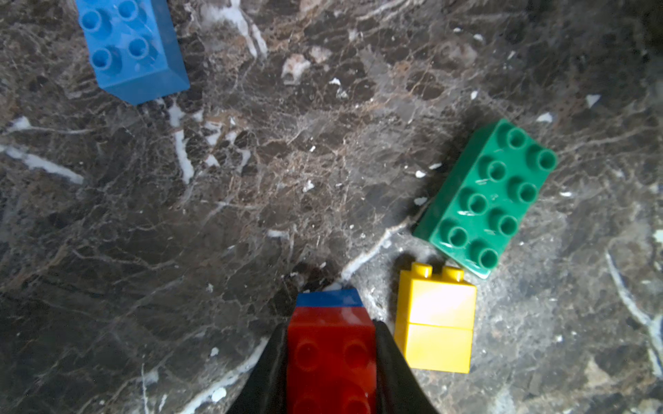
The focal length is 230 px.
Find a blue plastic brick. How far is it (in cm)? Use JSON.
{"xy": [344, 298], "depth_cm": 11.0}
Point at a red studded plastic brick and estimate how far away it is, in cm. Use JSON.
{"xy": [330, 334], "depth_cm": 8.0}
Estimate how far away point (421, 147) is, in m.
0.125
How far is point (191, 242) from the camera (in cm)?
12.1
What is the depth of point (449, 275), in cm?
11.4
